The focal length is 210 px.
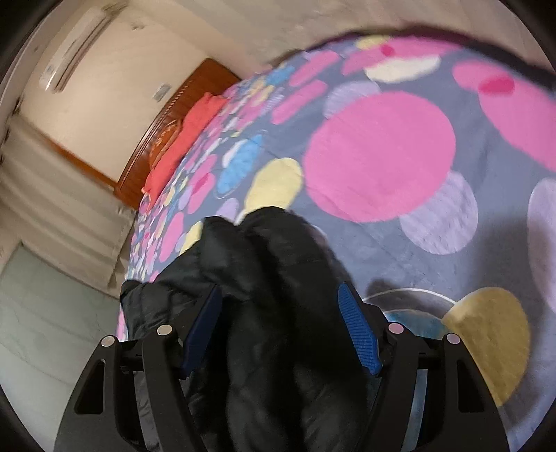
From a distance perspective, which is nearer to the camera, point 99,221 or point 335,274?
point 335,274

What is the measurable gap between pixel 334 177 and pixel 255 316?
0.143 metres

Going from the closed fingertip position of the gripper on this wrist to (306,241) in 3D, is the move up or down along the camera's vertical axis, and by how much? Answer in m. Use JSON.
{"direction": "up", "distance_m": 0.030}

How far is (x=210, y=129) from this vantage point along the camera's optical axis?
94.5cm

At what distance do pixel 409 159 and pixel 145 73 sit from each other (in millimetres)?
1994

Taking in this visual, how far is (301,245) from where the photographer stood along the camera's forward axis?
16.6 centimetres

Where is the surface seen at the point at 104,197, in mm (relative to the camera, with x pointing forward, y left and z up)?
(1434, 1632, 332)

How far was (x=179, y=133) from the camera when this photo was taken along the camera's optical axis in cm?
118.3

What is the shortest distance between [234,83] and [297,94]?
4.659ft

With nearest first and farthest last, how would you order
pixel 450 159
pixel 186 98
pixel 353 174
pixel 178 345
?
pixel 178 345 < pixel 450 159 < pixel 353 174 < pixel 186 98

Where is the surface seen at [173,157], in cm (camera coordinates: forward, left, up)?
(118.5, 69.3, 48.9)

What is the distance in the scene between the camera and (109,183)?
146.7cm

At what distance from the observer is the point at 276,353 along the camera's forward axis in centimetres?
11.4

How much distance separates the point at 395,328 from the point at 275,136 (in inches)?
13.07

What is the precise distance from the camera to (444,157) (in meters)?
0.120

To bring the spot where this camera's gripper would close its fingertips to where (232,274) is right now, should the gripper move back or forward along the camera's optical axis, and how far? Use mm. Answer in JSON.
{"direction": "forward", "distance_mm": 22}

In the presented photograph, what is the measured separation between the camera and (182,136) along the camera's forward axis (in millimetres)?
1169

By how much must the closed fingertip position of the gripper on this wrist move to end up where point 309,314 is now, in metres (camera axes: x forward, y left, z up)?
(0.001, -0.017, -0.015)

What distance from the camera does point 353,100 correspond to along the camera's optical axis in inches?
8.79

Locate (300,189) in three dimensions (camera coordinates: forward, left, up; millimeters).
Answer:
(224, -20, 47)

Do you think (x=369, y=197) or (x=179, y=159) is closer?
(x=369, y=197)

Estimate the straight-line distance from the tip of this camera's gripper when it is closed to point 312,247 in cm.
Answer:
4.9

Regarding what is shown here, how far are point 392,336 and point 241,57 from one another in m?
1.342

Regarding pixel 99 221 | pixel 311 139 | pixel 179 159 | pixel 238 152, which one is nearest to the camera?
pixel 311 139

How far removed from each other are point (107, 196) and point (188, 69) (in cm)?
131.7

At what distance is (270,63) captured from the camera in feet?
2.167

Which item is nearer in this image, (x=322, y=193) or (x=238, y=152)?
(x=322, y=193)
